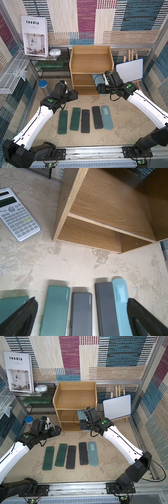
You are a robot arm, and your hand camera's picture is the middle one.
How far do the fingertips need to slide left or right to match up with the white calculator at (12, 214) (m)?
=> 0.218 m to the left
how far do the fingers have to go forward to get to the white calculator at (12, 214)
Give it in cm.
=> 24.4 cm
